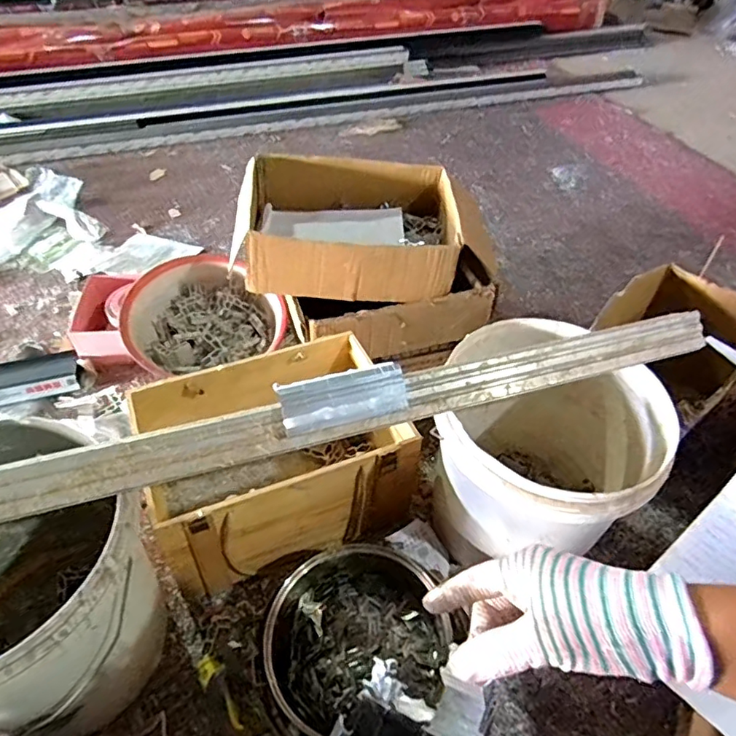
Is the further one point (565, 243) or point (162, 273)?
point (565, 243)

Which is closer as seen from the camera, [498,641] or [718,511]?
[498,641]

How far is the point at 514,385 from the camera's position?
0.686 metres

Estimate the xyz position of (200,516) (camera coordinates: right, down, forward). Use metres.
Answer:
(-0.210, 0.185, 0.690)

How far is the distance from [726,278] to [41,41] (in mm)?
2570

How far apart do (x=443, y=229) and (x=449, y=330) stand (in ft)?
0.718

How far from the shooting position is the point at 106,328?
3.737 ft

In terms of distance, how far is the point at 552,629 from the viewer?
1.018 feet

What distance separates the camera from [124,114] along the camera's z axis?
7.018ft

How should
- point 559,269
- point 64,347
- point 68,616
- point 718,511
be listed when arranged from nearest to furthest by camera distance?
1. point 68,616
2. point 718,511
3. point 64,347
4. point 559,269

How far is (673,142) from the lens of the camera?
2090 mm

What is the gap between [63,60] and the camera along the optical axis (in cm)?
217.6

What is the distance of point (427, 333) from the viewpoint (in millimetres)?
1074

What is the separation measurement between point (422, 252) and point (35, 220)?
122.6 centimetres

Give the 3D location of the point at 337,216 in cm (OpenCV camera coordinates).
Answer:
(-6.5, -32.0, 116.6)

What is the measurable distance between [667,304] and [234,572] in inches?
36.49

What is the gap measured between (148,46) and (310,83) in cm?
64.8

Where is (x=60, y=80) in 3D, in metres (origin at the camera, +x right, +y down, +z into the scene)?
(-1.186, -1.110, 2.132)

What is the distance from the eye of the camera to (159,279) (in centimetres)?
113.0

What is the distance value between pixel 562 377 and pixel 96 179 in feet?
5.441

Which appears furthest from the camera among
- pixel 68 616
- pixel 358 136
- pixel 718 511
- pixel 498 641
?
pixel 358 136

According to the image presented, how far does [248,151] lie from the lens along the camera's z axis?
2.017m

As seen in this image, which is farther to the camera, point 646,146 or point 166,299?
point 646,146
